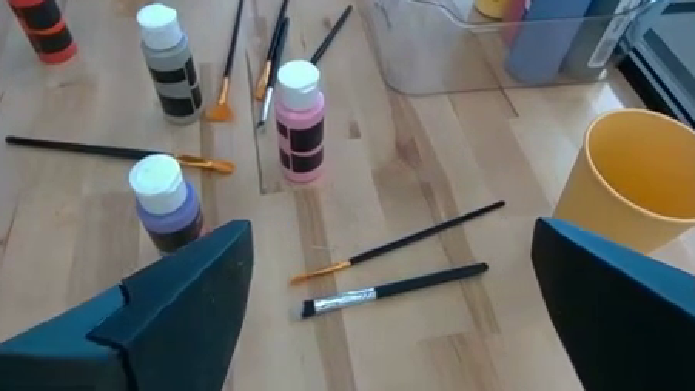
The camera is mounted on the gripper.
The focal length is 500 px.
Of the spot at pixel (517, 219) and the spot at pixel (90, 79), which lies nearer to the camera?
the spot at pixel (517, 219)
How far off is the spot at pixel (486, 371) from whoever took this picture?
318 millimetres
In this picture, how far from the camera is the spot at pixel (231, 125)?
420 millimetres
what is distance of the spot at pixel (478, 379) to the camera
314 millimetres
Tell me if the spot at pixel (270, 106) is nearer to the camera than 700 millimetres. (yes/no)
yes
Estimate the camera's range to the spot at pixel (555, 63).
435 millimetres
Distance, the spot at pixel (555, 63) to the spot at pixel (517, 219)?
157 millimetres
Give me the direct distance from the spot at pixel (231, 125) to the spot at pixel (478, 379).
269 millimetres
